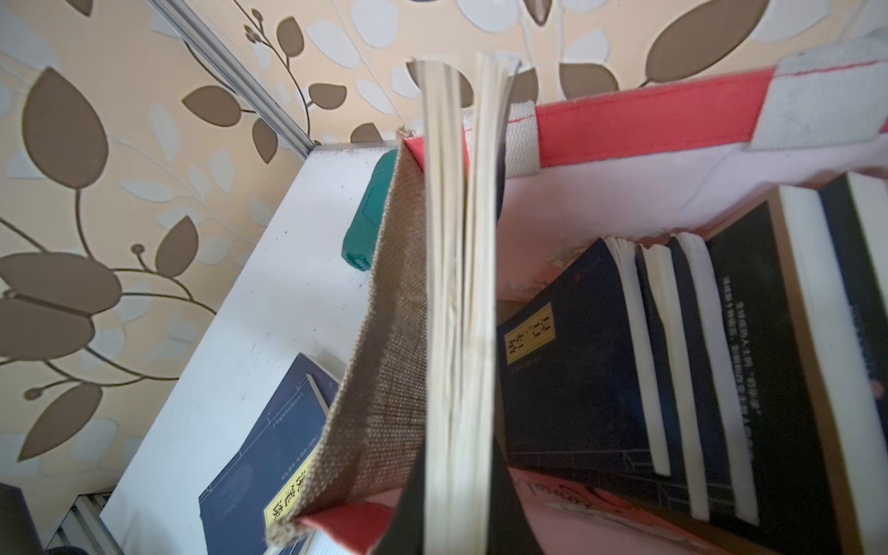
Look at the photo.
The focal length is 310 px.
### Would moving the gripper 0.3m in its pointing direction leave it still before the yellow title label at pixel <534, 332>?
no

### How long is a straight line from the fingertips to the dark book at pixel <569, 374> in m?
0.162m from the fingertips.

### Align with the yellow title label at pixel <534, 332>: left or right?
Should be right.

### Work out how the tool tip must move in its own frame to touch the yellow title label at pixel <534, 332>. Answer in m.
It's 0.073m to the right, 0.082m down and 0.165m forward.

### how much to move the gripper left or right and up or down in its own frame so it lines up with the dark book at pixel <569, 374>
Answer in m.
To center the dark book at pixel <569, 374> on the tool axis, the gripper moves 0.086m to the right and 0.079m down.

